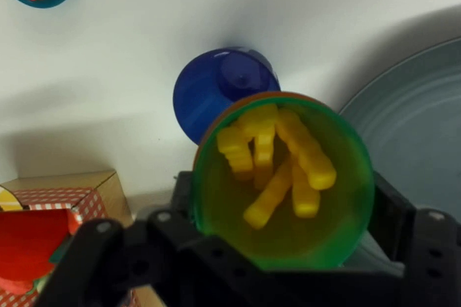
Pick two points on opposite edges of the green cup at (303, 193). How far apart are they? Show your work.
Actual size ≈ 8.0 cm
Edge pixels: (205, 134), (365, 230)
Size in the image = √((365 − 205)² + (230 − 134)²) = 187 px
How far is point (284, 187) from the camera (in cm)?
18.8
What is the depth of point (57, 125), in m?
0.404
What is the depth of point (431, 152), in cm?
30.9
